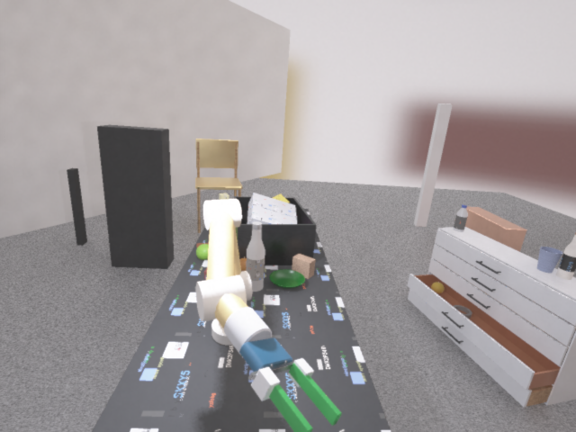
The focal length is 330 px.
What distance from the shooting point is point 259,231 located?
1.05 m

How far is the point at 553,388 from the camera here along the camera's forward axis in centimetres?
146.1

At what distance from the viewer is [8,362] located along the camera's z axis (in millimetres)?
1502

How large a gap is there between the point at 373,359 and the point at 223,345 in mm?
1117

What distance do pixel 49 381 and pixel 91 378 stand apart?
0.16 meters

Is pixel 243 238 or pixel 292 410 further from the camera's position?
pixel 243 238

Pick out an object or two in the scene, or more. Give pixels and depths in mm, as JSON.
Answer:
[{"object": "box", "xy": [303, 265], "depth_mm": 1199}, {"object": "bottle", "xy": [256, 257], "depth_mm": 1056}, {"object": "bowl", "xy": [287, 278], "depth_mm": 1186}]

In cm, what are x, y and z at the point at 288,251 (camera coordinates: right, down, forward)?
(0.2, 13.8, 127.7)

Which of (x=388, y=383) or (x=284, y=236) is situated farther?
(x=388, y=383)

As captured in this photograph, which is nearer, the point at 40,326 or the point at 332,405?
the point at 332,405

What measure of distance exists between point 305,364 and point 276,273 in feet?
2.11

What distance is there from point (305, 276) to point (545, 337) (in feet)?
3.86

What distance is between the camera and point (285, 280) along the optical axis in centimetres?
117.3

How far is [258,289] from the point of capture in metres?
1.10

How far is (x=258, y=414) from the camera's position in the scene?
65.8 centimetres

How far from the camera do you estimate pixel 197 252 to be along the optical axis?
126.2cm

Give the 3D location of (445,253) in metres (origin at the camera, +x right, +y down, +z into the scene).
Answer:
(0.994, 0.236, 2.077)

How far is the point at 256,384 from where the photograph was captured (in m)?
0.49
